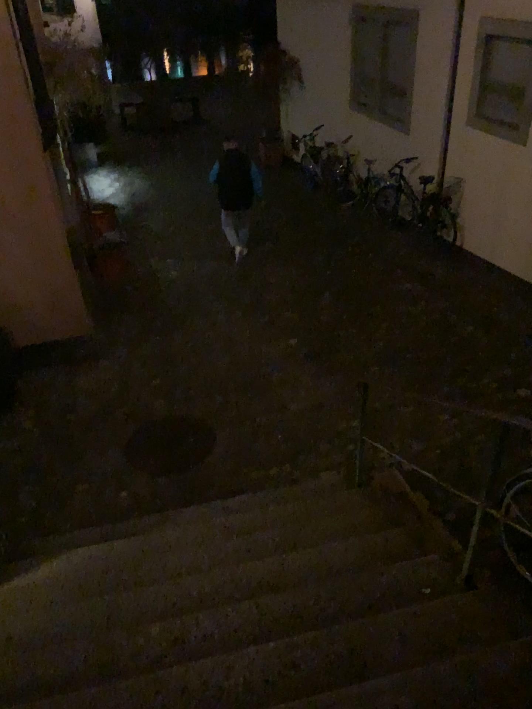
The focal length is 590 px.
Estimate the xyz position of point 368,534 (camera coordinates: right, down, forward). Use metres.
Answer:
(0.54, 0.98, 3.06)

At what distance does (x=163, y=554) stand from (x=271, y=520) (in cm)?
66

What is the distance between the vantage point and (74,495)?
13.6 ft

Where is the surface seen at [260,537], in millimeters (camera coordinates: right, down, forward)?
(-24, 1047, 3225)

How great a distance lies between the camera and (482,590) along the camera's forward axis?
2.41 m

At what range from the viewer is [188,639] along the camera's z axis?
2.31m

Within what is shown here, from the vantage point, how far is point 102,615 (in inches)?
104

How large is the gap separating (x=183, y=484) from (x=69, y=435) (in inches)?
45.8

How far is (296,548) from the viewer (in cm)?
302

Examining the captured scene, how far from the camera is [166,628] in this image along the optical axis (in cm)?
242

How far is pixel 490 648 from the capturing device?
6.57ft

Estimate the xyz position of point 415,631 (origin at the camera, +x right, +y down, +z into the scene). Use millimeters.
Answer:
(555, 1047, 2158)

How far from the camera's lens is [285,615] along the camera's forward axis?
2408 mm

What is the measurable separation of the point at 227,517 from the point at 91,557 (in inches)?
31.9

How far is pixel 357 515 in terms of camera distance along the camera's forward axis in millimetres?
3355
